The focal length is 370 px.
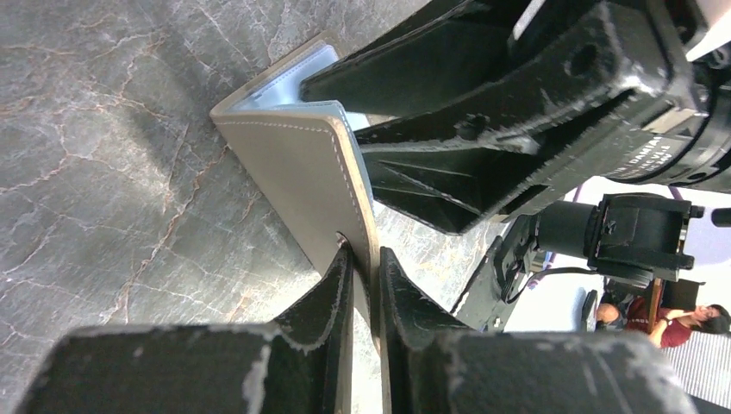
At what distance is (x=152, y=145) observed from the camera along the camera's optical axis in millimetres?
139

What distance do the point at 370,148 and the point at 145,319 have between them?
0.366ft

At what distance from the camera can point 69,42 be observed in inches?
4.60

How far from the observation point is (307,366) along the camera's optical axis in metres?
0.043

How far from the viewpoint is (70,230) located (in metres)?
0.124

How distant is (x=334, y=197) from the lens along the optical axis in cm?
11.7

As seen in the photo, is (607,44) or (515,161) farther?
(515,161)

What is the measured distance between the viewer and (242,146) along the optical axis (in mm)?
146

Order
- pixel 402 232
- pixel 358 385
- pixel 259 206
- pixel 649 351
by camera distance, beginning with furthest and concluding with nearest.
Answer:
pixel 402 232 → pixel 259 206 → pixel 358 385 → pixel 649 351

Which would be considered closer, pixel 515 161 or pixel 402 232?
pixel 515 161

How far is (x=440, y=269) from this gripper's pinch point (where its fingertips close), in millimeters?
175

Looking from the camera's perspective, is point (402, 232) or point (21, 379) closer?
point (21, 379)

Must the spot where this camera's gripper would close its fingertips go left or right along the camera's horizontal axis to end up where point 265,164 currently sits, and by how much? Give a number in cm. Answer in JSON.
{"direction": "left", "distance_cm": 3.8}

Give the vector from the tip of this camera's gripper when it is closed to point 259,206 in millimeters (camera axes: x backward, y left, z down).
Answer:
(-27, 51, -19)

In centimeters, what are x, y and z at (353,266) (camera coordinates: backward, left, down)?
(-12.9, 0.6, 2.0)

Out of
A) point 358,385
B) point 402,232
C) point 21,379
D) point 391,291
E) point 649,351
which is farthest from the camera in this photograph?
point 402,232

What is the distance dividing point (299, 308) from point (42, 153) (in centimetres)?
10.0

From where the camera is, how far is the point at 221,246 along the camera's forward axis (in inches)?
6.51

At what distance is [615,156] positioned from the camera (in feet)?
0.367

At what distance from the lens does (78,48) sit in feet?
0.389

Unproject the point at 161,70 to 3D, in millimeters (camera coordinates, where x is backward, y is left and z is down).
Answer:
(-137, 78, -51)

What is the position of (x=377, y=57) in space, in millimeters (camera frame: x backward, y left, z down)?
(-148, -2, -60)

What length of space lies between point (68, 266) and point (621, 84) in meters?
0.169

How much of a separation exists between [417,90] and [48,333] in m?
0.165

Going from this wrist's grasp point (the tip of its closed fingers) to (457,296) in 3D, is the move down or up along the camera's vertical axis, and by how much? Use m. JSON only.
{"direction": "down", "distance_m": 0.063}

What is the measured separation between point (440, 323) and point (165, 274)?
0.122m

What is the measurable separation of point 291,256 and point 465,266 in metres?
0.200
